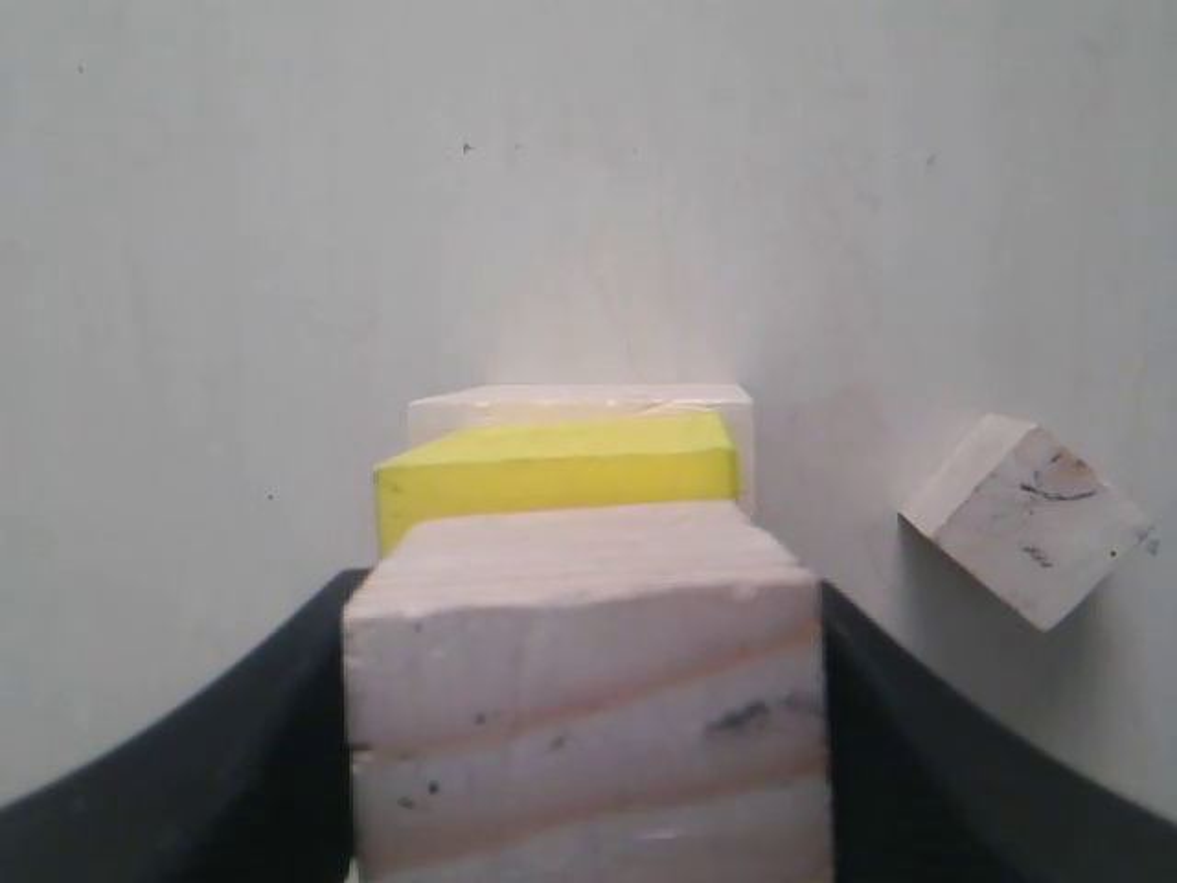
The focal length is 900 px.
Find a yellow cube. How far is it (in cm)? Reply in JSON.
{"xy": [550, 471], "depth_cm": 14.5}
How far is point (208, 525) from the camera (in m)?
0.304
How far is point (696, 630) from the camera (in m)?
0.089
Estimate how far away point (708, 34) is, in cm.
27.5
